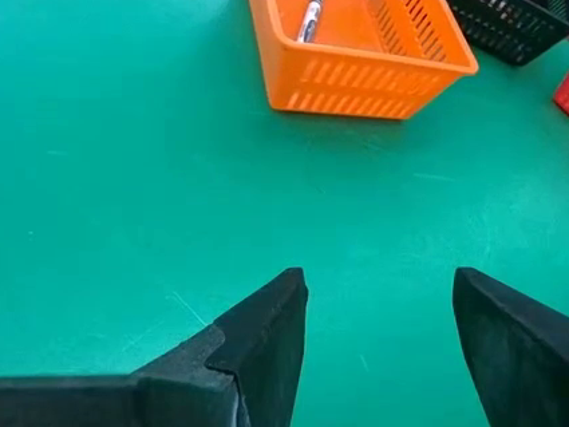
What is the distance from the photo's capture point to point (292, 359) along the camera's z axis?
0.088 metres

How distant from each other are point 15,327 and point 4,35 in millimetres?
144

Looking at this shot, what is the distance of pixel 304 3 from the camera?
298 millimetres

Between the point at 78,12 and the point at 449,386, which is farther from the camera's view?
the point at 78,12

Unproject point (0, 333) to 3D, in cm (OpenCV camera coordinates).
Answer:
(-9.6, 4.1, 16.0)

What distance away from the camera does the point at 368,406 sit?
17.9 cm

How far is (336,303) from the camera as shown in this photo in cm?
19.9

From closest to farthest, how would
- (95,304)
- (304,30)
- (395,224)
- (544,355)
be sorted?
(544,355) < (95,304) < (395,224) < (304,30)

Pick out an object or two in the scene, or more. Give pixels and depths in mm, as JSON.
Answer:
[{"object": "orange basket", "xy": [350, 36], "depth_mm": 292}]

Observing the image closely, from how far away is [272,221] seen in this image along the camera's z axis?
21.1 centimetres

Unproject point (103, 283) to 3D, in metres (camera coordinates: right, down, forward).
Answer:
(-0.069, 0.027, 0.177)

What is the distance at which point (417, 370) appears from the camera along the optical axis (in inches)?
7.58

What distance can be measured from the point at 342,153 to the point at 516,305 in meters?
0.177

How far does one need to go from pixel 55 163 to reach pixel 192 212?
6.0cm

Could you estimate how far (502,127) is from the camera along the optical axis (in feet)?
0.985

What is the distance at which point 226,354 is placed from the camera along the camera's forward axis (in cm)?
6.6

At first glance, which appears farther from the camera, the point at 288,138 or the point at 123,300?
the point at 288,138

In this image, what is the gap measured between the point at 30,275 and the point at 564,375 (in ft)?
0.578
